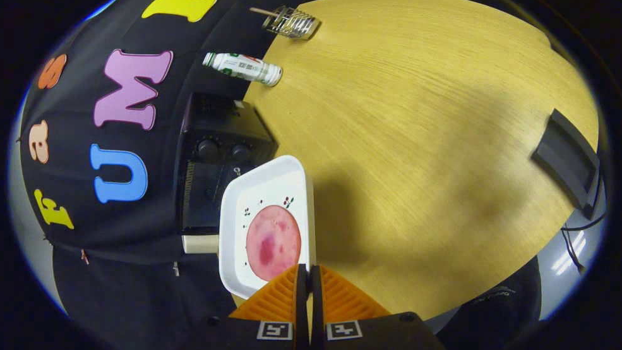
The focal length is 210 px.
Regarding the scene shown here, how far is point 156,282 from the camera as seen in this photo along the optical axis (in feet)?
2.348

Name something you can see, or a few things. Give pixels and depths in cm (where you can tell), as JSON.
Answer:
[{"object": "dark grey rectangular block", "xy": [566, 160]}, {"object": "light yellow wooden tabletop", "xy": [420, 137], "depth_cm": 19.7}, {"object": "round pink slice", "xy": [273, 242]}, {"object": "white square plate", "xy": [256, 201]}, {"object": "black cloth wall", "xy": [92, 225]}, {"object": "black toaster oven", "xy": [215, 156], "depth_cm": 34.5}]

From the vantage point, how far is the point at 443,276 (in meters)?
0.161

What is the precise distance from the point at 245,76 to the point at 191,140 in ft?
0.757

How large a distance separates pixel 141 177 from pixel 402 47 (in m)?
1.027

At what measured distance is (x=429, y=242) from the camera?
0.183 m

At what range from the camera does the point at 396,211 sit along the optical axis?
21.8 centimetres

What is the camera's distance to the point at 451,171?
17.0 centimetres

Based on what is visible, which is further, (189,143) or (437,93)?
(189,143)

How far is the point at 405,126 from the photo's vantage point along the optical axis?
212 millimetres

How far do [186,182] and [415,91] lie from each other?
1.354 feet

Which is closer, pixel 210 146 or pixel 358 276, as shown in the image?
pixel 358 276

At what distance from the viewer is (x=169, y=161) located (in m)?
0.739

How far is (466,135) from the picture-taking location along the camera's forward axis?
0.156 metres

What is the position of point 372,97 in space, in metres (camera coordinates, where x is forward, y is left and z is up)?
(0.246, -0.081, 0.117)

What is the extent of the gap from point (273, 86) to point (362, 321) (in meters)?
0.536

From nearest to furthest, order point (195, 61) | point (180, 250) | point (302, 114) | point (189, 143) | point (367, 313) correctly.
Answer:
point (367, 313) → point (189, 143) → point (302, 114) → point (195, 61) → point (180, 250)

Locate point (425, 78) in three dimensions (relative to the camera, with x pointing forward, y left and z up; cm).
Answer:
(18.6, -13.0, 12.8)
